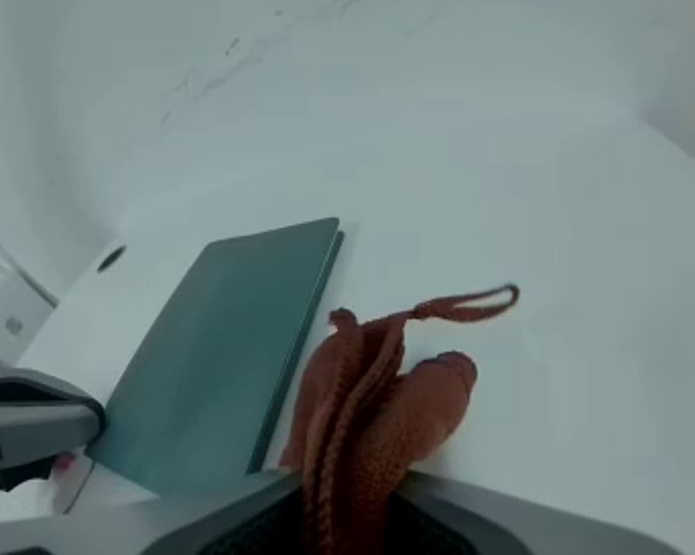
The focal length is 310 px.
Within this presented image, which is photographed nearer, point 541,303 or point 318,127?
point 541,303

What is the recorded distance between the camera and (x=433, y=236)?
0.21 m

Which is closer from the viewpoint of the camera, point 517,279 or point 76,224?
point 517,279

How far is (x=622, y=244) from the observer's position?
150mm

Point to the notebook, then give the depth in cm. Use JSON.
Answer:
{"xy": [222, 342], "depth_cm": 18.5}

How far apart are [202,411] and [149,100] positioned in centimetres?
45.2

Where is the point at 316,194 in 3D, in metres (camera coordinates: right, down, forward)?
(-0.032, -0.086, 0.315)

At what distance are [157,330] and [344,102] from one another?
31.6cm

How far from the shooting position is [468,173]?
0.25 meters

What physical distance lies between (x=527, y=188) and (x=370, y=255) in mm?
133

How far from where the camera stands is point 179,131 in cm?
40.8

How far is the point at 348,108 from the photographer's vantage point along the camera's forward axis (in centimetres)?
35.2

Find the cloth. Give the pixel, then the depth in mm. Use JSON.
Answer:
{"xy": [366, 407], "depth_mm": 91}

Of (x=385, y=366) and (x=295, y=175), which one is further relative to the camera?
(x=295, y=175)

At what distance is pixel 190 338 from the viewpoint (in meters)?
0.20

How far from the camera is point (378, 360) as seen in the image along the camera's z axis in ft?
0.33

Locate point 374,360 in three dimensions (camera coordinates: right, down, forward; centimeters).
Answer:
(0.9, 2.9, 10.3)

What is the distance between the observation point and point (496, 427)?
0.358 ft

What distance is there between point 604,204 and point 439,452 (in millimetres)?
201
